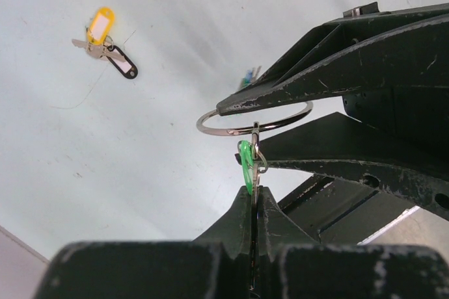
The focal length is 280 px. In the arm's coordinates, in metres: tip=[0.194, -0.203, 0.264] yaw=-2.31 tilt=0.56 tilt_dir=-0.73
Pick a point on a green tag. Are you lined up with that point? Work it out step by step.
Green tag: at (246, 157)
Going straight down, the gripper lands at: (258, 114)
Gap right in the image ≈ -0.004 m
Gap up in the image ≈ 0.026 m, ignoring height (the point only appears below the landing spot because of the viewpoint)
Image right, in the arm's axes = (cos(yaw), sin(yaw)) = (cos(-2.31), sin(-2.31)) = (-0.674, -0.739)
Image up, in the arm's axes = (-sin(yaw), cos(yaw)) = (0.739, -0.674)
Move = gap right · image right + gap up · image up = -0.004 · (-0.674, -0.739) + 0.026 · (0.739, -0.674) = (0.022, -0.015) m
Goal = tip + move = (0.194, -0.203) + (0.022, -0.015) = (0.216, -0.218) m
Length of the move = √(0.022² + (-0.015)²) = 0.027 m
Lined up (within 0.02 m)? 0.027 ≥ 0.02, so no
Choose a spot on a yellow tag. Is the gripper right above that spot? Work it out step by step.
Yellow tag: at (102, 22)
Going straight down, the gripper lands at: (258, 114)
Gap right in the image ≈ -0.197 m
Gap up in the image ≈ 0.118 m
Image right, in the arm's axes = (cos(yaw), sin(yaw)) = (cos(-2.31), sin(-2.31)) = (-0.674, -0.739)
Image up, in the arm's axes = (-sin(yaw), cos(yaw)) = (0.739, -0.674)
Move = gap right · image right + gap up · image up = -0.197 · (-0.674, -0.739) + 0.118 · (0.739, -0.674) = (0.220, 0.066) m
Goal = tip + move = (0.194, -0.203) + (0.220, 0.066) = (0.414, -0.137) m
Length of the move = √(0.220² + 0.066²) = 0.230 m
Lined up (within 0.02 m)? 0.230 ≥ 0.02, so no
